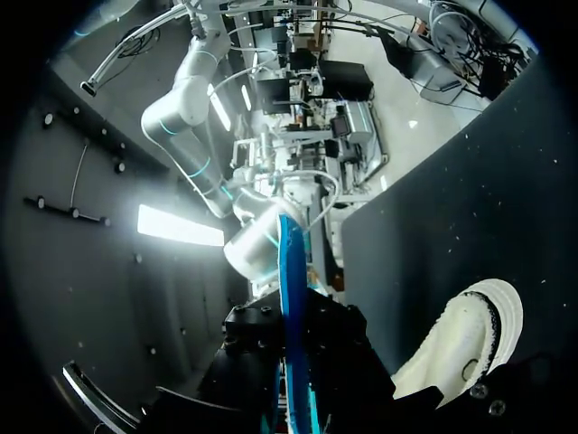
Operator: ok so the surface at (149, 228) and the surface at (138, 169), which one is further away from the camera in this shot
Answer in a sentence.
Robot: My answer is the surface at (138, 169).
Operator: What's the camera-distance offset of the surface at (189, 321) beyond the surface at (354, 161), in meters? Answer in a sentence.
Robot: It's 0.91 metres deeper.
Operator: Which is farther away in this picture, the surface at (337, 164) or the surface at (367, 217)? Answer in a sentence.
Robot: The more distant is the surface at (337, 164).
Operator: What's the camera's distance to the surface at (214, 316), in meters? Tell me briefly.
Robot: 4.06 metres or so.
